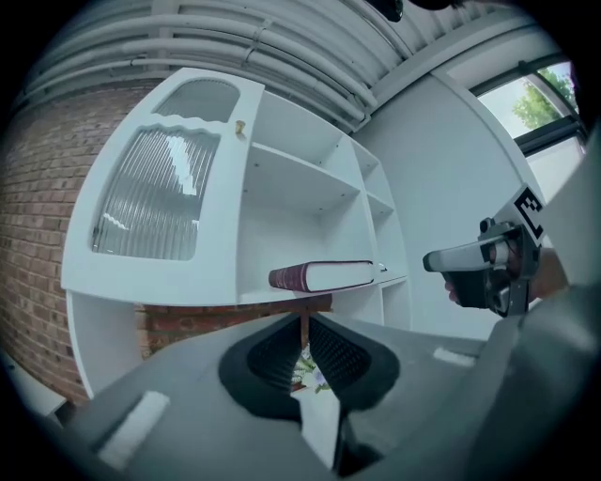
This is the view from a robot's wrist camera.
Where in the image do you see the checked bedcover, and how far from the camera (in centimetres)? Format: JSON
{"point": null, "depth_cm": null}
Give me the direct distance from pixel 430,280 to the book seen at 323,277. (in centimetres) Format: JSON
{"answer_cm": 93.5}
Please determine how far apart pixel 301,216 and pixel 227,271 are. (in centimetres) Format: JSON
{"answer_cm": 45.2}
